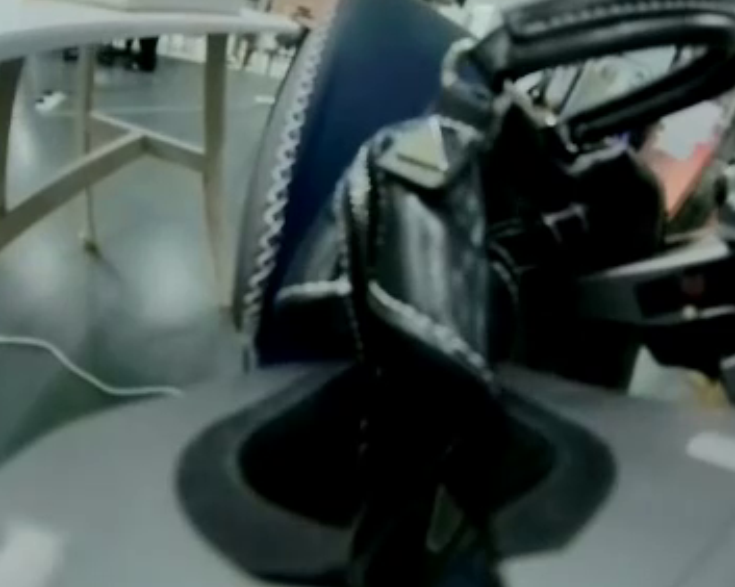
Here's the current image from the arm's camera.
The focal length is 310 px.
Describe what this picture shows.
A blurry close-up shows dark, leather-like items with pale stitching on a smooth grey surface, with a light-topped table and a cable on the floor behind them.
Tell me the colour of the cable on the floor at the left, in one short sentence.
The cable is white.
Which is the far one, the spot at pixel column 679, row 175 or the point at column 325, row 144?
The spot at pixel column 679, row 175.
What's the distance to the spot at pixel column 677, row 190 from the camera position, in feet? Roughly is fine. Say it as you would aloud.
Six feet.
How far away does the spot at pixel column 167, row 190 sit from the point where this was shot, in feet? Roughly is fine. Say it as you would aloud.
Four feet.
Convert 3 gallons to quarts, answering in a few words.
12 quarts
how far away is the spot at pixel column 159, row 173 from the camera in this shot
Measure in feet. Roughly is fine. Say it as you would aloud.
Four feet.
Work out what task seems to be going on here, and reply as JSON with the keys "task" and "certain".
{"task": "possibly handling a dark, leather-like bag with pale stitching", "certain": false}
